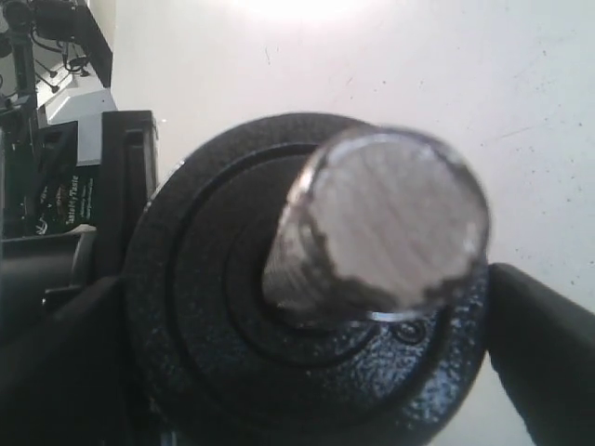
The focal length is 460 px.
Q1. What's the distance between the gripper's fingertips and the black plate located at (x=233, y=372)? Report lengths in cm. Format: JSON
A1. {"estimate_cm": 2.8}

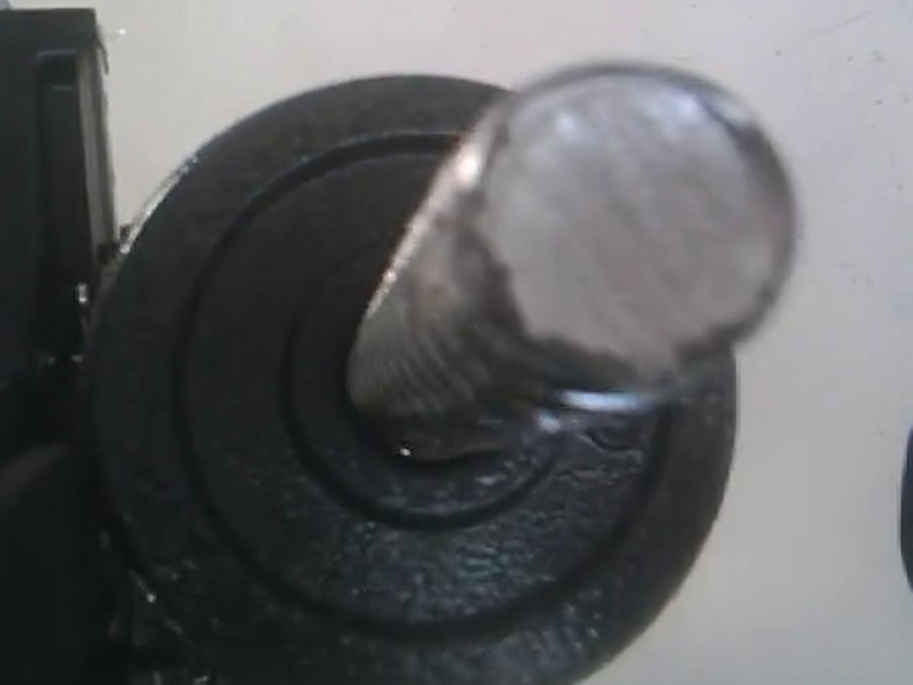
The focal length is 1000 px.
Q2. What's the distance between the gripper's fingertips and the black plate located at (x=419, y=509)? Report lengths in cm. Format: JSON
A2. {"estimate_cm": 2.3}

